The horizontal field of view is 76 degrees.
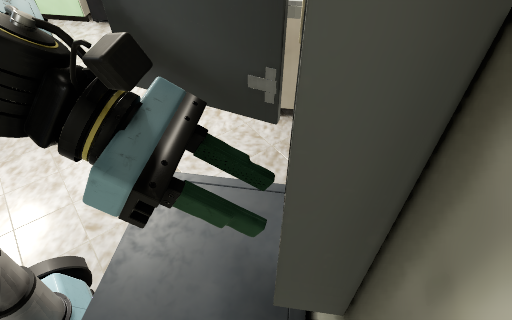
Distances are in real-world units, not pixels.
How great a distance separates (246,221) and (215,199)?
0.100ft

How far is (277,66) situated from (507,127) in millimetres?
369

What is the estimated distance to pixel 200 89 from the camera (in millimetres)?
541

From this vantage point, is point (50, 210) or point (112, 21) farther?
point (50, 210)

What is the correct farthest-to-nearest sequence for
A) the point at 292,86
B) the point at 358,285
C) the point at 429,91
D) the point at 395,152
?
the point at 292,86 → the point at 358,285 → the point at 395,152 → the point at 429,91

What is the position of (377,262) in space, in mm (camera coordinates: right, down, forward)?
(88, 74, 234)

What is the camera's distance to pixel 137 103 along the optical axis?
0.244 metres

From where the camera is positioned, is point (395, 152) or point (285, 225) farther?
point (285, 225)

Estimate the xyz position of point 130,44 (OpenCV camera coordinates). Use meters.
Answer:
(-0.068, -0.062, 0.175)

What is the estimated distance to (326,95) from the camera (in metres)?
0.147

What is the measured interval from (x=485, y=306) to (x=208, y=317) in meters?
0.523

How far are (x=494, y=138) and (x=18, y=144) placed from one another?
9.618 feet

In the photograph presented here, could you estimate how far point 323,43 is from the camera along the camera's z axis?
13.0 cm

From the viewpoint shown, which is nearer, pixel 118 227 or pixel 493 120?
pixel 493 120

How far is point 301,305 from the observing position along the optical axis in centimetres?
31.7

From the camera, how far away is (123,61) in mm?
174

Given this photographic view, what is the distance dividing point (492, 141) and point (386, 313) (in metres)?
0.136

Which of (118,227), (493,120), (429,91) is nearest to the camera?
(493,120)

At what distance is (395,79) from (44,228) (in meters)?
2.225

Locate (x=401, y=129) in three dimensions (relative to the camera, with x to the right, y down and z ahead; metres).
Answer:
(0.069, -0.014, 0.154)

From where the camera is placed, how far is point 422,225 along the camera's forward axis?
167mm

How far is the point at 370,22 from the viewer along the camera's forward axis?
12.2cm

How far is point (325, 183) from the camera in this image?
0.617 ft
